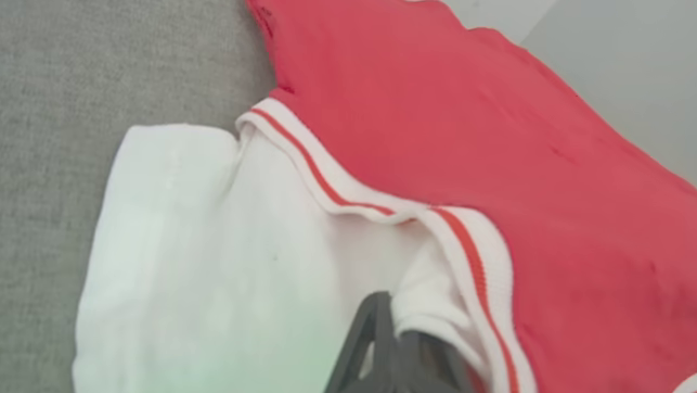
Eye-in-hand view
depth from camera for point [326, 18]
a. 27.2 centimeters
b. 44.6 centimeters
a. 27.2 centimeters
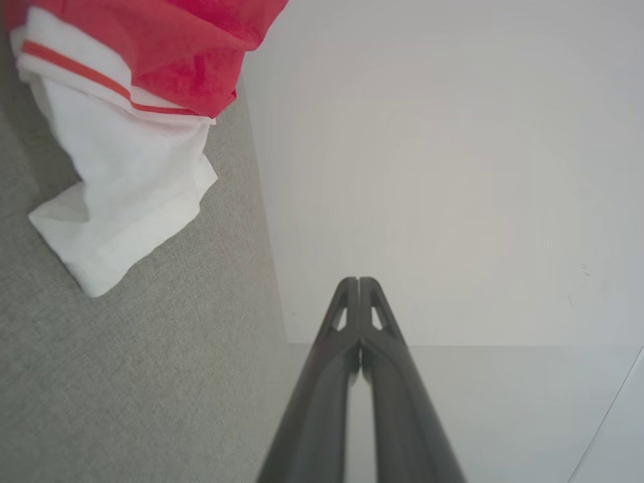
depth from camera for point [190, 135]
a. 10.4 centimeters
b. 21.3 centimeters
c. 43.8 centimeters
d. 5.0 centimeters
b. 21.3 centimeters
